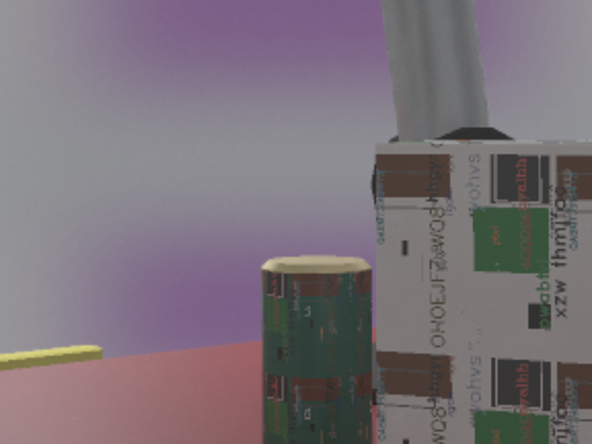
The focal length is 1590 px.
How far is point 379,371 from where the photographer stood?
2.199ft

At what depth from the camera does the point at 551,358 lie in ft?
2.09

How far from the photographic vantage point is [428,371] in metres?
0.66

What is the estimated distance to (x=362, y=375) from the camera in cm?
93.9

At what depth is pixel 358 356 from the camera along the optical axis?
3.069 ft

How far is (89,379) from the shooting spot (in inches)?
50.41

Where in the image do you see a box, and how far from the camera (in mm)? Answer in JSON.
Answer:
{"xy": [584, 375], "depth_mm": 632}

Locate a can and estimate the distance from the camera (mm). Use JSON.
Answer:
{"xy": [317, 364], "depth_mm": 925}

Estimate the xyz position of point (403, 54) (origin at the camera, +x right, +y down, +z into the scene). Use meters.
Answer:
(0.053, -0.083, 0.780)

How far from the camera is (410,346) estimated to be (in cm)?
66.3

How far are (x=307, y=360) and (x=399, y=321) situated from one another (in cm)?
26.6

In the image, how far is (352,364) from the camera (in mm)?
932

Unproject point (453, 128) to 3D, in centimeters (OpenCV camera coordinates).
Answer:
(7.7, -4.6, 77.8)

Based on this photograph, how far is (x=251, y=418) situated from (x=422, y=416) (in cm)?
45.8
